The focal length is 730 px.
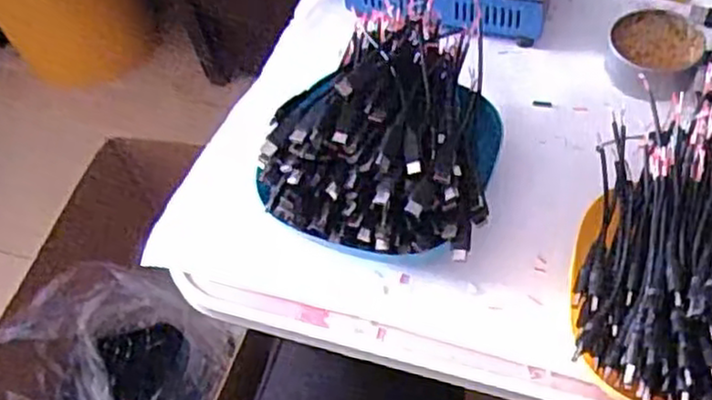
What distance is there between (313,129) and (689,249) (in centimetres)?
20.4

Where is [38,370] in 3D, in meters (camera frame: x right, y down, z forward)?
(-0.334, 0.180, 0.805)

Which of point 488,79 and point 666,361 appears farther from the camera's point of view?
point 488,79

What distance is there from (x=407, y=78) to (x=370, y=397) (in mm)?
206

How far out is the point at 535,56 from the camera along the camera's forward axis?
0.527 m

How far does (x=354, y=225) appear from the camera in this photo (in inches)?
16.22

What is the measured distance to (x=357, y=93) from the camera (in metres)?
0.414

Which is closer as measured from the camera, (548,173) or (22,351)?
(548,173)

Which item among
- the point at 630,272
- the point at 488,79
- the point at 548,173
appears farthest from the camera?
the point at 488,79

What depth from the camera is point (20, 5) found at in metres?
1.288

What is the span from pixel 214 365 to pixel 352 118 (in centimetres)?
39.4

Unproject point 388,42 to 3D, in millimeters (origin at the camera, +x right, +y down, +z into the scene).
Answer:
(20, -97, 447)

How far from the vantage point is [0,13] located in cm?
128.7

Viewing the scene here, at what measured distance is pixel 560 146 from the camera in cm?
46.9

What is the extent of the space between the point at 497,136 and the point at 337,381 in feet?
0.610

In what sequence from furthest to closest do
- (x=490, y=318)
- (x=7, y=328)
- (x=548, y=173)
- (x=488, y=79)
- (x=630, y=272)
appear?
(x=7, y=328) → (x=488, y=79) → (x=548, y=173) → (x=490, y=318) → (x=630, y=272)

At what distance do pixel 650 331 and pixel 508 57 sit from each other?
0.857 ft

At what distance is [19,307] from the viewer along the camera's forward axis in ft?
2.595

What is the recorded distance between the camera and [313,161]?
0.403 meters

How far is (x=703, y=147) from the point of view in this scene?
39.0cm

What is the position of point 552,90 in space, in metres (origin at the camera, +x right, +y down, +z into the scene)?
(0.138, -0.077, 0.502)

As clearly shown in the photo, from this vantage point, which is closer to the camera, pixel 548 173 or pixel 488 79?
pixel 548 173

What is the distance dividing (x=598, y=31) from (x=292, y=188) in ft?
0.914
